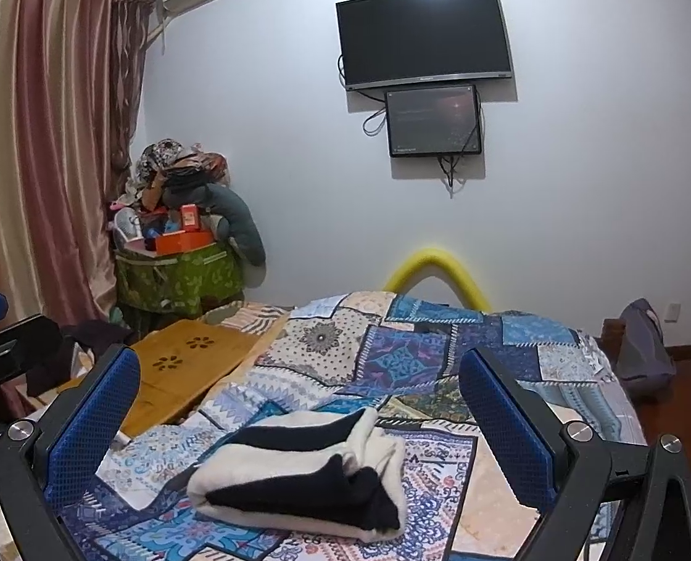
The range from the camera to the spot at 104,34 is 156 centimetres.
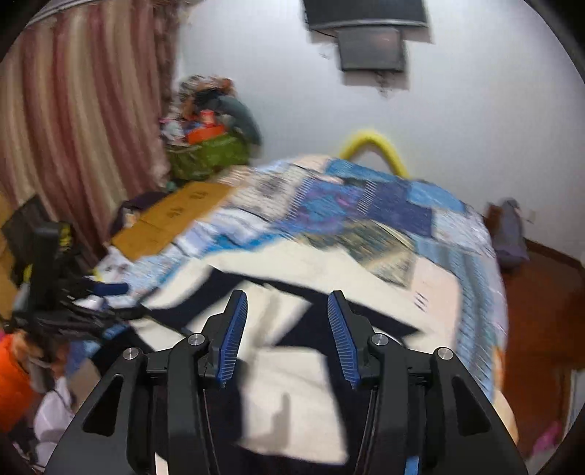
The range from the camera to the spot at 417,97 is 93 centimetres.
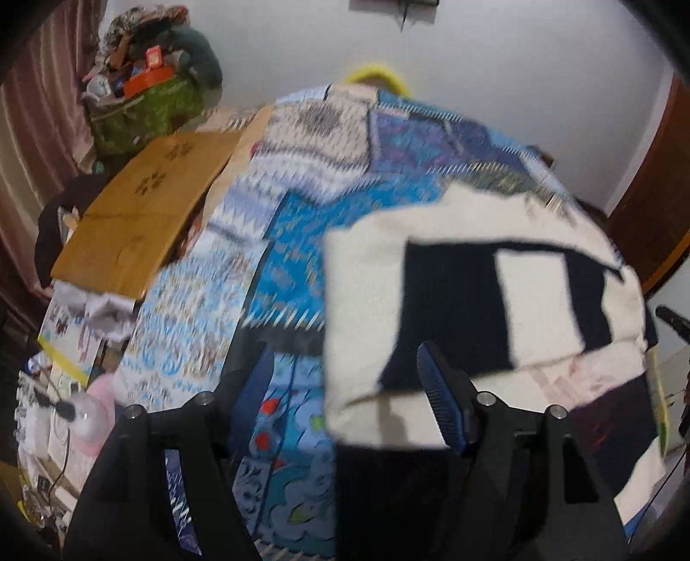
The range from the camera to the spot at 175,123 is 74 centimetres.
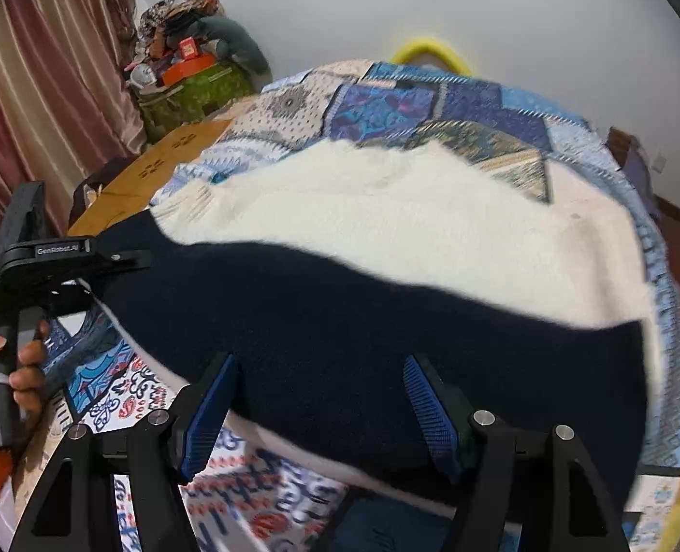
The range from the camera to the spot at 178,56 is 107 centimetres.
